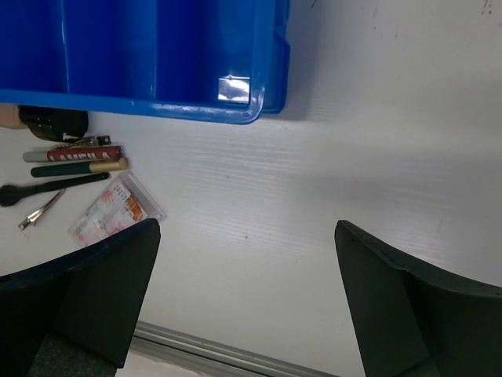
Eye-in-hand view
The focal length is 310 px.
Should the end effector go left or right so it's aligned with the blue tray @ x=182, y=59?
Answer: left
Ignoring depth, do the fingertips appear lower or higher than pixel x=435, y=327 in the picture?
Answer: higher
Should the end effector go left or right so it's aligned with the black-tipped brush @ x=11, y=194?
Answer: left
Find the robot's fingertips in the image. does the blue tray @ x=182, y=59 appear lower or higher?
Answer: higher
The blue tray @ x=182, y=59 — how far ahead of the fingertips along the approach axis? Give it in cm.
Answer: 16.3
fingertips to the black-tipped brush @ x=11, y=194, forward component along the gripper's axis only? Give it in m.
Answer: 0.154
